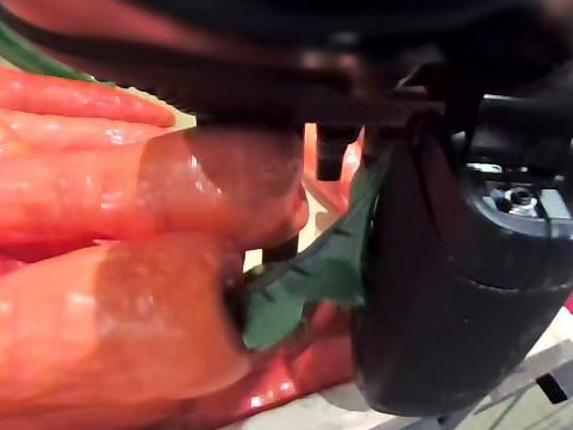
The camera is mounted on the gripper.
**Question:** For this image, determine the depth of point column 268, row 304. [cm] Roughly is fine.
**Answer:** 8 centimeters

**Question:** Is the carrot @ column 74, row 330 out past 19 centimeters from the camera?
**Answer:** nope

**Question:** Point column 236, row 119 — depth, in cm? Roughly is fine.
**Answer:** 7 centimeters

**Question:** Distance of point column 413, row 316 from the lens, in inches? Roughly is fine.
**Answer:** 2 inches

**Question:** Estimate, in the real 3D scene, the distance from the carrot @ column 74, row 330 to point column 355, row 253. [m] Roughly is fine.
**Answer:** 0.06 meters

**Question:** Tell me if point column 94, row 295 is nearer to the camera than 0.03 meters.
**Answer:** nope

